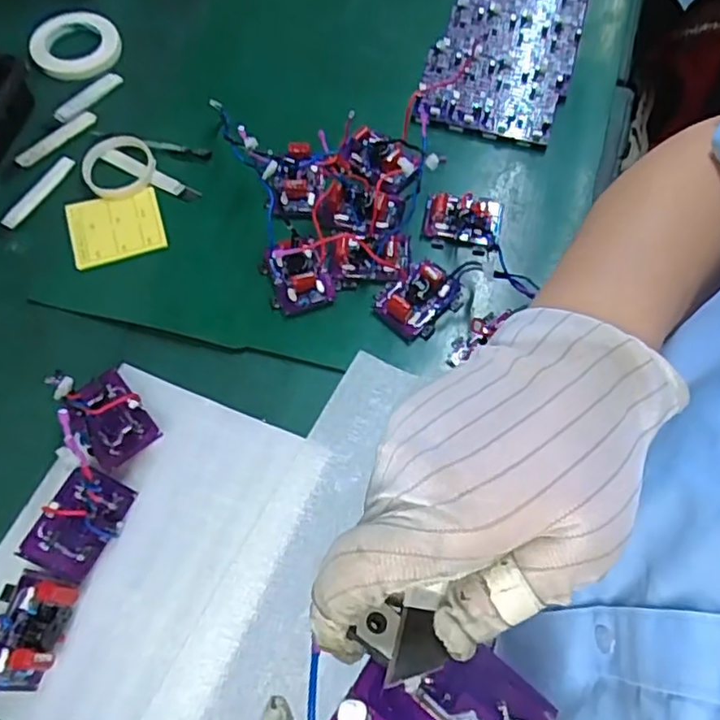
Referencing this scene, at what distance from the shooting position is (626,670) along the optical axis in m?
0.243

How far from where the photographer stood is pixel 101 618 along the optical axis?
0.631 meters

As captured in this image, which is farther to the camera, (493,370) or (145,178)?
(145,178)

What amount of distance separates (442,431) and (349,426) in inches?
19.35

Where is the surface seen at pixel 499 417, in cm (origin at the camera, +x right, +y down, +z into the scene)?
(4.6, 1.9, 20.4)

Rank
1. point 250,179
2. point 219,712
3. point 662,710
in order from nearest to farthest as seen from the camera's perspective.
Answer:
point 662,710 → point 219,712 → point 250,179

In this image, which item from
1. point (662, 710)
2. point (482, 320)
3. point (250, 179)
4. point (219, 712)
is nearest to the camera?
point (662, 710)

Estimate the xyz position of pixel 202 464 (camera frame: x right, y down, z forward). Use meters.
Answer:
(-0.163, 0.110, 0.690)

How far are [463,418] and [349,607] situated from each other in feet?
0.225

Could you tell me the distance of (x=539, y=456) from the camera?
0.190 meters

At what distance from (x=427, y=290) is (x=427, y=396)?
1.738ft

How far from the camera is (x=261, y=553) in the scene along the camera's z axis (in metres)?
0.639

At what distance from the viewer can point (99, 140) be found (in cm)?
88.8

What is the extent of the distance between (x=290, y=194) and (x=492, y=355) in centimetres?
65.2

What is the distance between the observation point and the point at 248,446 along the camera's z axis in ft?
2.282

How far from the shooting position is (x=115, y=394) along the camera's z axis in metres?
0.699

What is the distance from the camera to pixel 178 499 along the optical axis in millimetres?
676

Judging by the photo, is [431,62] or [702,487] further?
[431,62]

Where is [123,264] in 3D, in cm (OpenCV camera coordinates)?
(-28.2, -11.5, 80.9)

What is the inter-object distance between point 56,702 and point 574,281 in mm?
590

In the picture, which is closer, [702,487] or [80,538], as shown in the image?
[702,487]

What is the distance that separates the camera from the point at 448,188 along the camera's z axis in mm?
856

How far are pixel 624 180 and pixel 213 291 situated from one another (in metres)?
0.548
